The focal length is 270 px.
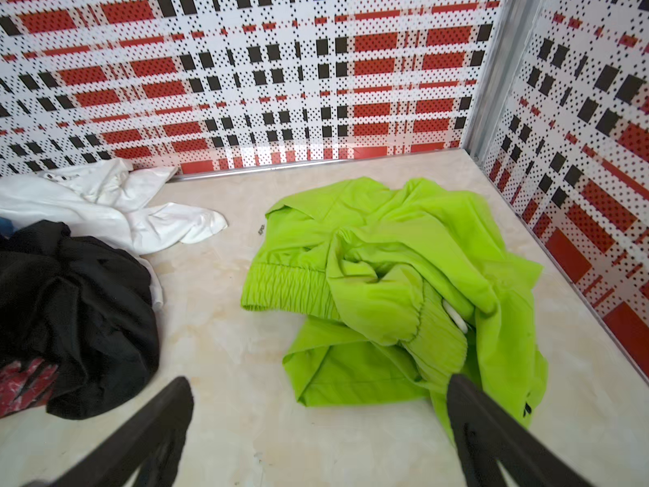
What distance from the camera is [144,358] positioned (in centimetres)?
28.2

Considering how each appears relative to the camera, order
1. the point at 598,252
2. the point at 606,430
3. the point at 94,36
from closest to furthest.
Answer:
1. the point at 606,430
2. the point at 598,252
3. the point at 94,36

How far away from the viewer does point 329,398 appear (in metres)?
0.259

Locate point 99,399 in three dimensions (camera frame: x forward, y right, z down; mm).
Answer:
(269, -220, 143)

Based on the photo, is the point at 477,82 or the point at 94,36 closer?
the point at 94,36

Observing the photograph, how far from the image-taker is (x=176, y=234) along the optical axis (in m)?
0.407

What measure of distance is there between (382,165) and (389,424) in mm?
388

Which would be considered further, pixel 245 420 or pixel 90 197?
pixel 90 197

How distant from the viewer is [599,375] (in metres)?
0.262

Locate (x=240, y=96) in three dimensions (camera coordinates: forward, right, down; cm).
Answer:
(48.1, -15.0, -24.6)

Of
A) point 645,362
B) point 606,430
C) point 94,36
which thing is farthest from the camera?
point 94,36

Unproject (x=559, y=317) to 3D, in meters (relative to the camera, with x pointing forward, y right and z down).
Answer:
(0.299, 0.254, 0.074)

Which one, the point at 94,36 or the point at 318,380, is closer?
the point at 318,380

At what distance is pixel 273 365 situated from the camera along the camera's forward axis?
289 millimetres

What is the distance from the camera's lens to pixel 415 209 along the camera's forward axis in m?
0.302

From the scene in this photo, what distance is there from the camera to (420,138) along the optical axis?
1.771ft

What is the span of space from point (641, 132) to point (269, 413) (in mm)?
456

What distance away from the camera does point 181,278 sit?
37.0 cm

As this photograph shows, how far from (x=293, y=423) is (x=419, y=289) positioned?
162mm

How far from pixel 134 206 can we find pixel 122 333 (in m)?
0.259

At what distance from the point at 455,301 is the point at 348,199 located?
190mm

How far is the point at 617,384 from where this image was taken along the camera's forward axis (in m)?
0.256

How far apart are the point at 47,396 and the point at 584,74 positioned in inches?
26.48
